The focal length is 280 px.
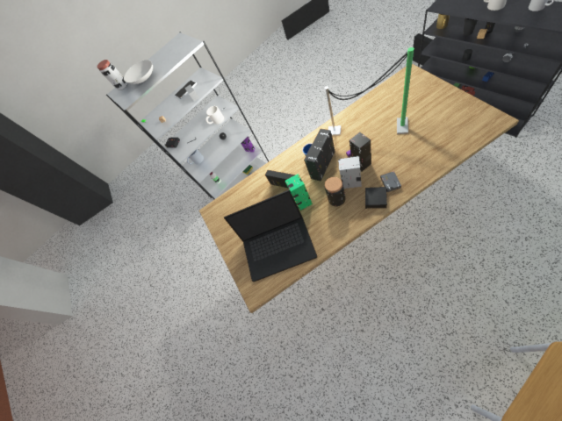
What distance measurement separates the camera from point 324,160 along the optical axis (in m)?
1.437

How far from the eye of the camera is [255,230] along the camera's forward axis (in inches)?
54.71

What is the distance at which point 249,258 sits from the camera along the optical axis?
54.23 inches

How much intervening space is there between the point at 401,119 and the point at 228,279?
1.642 metres

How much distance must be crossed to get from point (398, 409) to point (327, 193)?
4.214ft

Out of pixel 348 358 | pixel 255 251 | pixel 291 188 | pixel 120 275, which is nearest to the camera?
pixel 291 188

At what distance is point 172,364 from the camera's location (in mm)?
2032

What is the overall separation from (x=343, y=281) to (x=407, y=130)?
106.0cm

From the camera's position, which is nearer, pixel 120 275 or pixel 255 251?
pixel 255 251

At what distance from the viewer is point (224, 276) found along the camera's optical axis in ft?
7.331

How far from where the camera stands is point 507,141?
6.773 ft

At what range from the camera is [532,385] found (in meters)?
1.106

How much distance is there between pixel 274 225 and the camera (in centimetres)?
139.4

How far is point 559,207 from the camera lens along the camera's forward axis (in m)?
1.771

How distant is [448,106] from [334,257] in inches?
46.02

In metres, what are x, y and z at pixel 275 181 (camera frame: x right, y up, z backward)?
(-0.031, 0.158, -1.500)

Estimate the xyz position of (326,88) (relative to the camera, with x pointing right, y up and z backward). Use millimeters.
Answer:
(217, 588, -1343)

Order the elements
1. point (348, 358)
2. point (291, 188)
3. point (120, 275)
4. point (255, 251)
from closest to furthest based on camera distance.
point (291, 188), point (255, 251), point (348, 358), point (120, 275)

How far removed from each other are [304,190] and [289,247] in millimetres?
282

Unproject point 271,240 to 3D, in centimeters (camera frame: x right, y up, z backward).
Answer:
(-4.6, -15.0, -138.6)

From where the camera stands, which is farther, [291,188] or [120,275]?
[120,275]

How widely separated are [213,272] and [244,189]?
0.983 m

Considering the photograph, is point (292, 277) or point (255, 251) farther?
point (255, 251)
